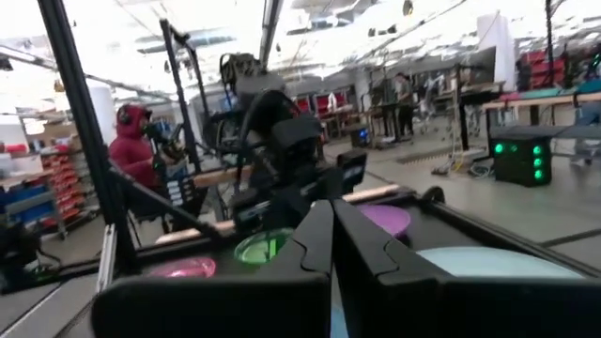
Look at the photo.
Estimate how far from the lens the surface at [222, 197] is.
Close to 7.3 feet.
Depth reading at the surface at [142, 263]?
The camera is 2.4 feet from the surface at [142, 263].
how far away is the surface at [201, 207] from the camera in this shot
Roughly 7.2 feet from the viewpoint.
